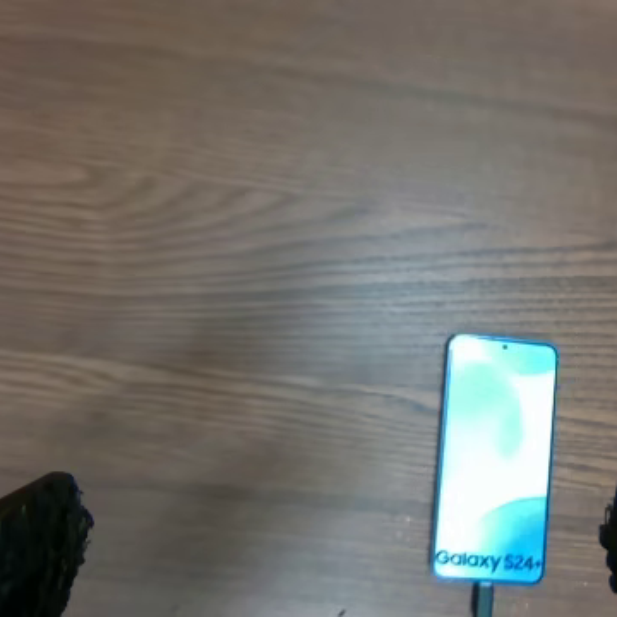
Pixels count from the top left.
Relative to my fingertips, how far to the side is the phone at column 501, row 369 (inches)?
Something like 3.8 inches to the right.
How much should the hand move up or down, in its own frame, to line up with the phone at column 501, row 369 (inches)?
Move the gripper 5.0 inches down.
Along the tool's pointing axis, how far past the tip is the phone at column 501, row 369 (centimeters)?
24.4 centimeters from the fingertips.
